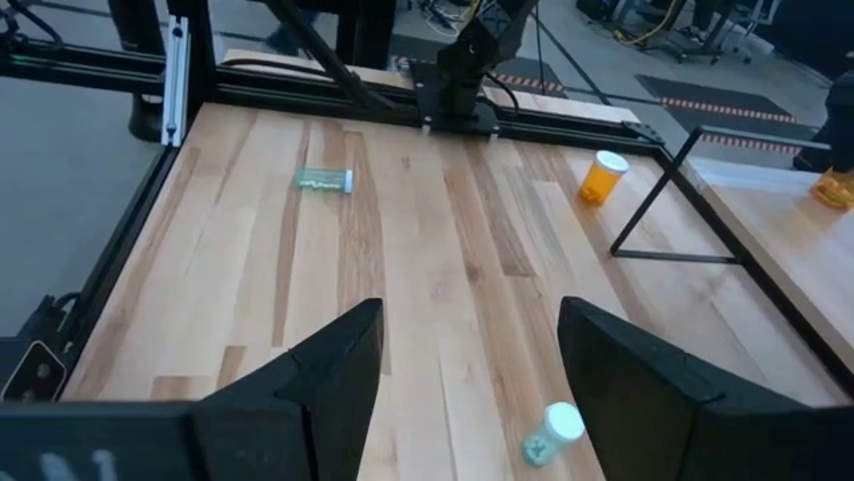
In this image, should the gripper shift left or right to widen the gap between itself and the bottle at pixel x=318, y=179?
[A] left
[B] right
[B] right
Relative to the bottle at pixel x=318, y=179, is the white cap at pixel x=565, y=422 on the left or the right in the image?
[A] left
[B] right
[B] right
Okay, so there's the bottle at pixel x=318, y=179. Is the white cap at pixel x=565, y=422 closer to the camera than that, or farther?
[A] farther
[B] closer
[B] closer
As seen in the frame, should the white cap at pixel x=565, y=422 be carried up or down to reach the bottle at pixel x=318, y=179?
[A] up
[B] down
[A] up
